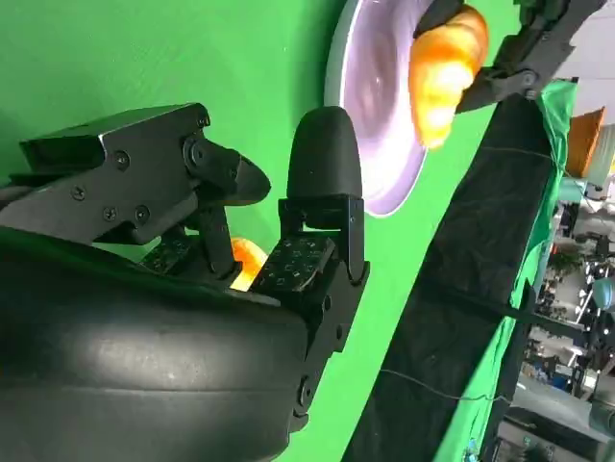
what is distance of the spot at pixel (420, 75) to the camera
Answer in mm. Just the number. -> 277
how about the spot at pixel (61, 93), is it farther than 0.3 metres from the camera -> no
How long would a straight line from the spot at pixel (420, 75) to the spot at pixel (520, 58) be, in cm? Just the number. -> 7.6
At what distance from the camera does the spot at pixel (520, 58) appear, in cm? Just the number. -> 27.7
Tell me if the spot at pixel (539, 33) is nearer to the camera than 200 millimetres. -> no
